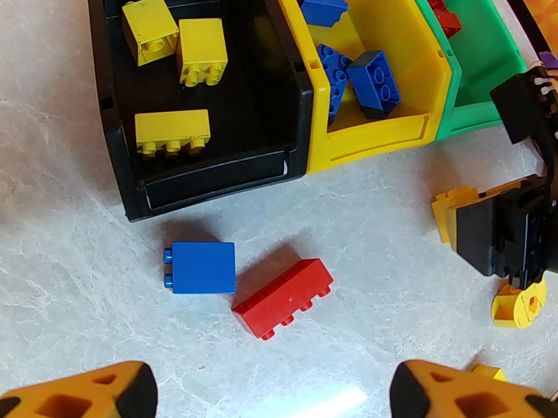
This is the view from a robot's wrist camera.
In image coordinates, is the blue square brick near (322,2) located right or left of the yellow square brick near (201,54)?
right
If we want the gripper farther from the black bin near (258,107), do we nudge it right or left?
left
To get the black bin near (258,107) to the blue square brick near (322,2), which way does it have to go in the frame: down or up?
up
